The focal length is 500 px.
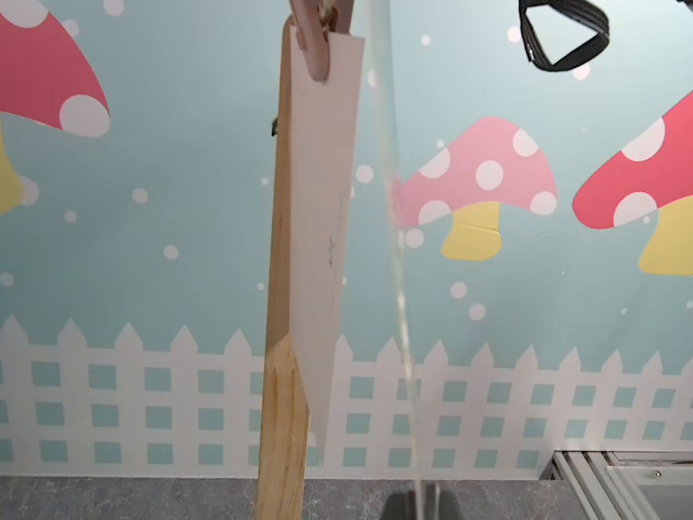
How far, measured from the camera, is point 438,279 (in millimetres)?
592

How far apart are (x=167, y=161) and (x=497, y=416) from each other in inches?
19.52

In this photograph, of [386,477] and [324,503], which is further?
[386,477]

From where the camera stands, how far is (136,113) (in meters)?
0.537

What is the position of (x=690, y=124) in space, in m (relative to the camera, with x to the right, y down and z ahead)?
(0.401, -0.148, 0.530)

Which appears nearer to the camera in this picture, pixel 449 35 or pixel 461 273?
pixel 449 35

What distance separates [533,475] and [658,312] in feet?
0.898

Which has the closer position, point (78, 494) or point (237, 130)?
point (237, 130)

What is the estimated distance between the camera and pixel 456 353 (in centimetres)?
62.4

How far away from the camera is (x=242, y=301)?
0.603 meters

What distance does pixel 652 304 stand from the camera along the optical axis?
603 millimetres

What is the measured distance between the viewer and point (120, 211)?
22.47 inches

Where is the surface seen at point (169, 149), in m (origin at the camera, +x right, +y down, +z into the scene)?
(-0.179, -0.109, 0.548)

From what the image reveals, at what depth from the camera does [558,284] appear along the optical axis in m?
0.594

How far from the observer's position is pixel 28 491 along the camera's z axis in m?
0.598

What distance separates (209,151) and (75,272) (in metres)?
0.196

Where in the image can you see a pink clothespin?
(305, 12)

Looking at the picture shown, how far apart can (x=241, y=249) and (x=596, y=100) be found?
427 millimetres
